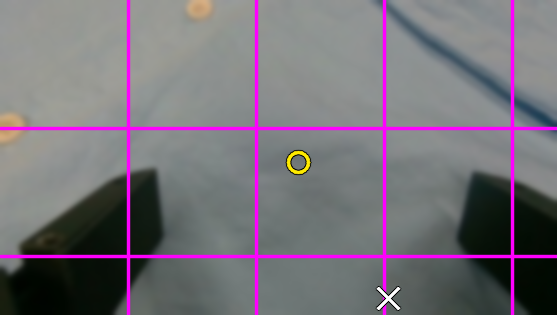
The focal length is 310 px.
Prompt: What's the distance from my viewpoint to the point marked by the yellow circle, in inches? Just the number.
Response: 4.0

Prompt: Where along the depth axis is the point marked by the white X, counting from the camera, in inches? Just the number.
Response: 3.4

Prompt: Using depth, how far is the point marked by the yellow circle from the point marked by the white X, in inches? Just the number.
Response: 1.9

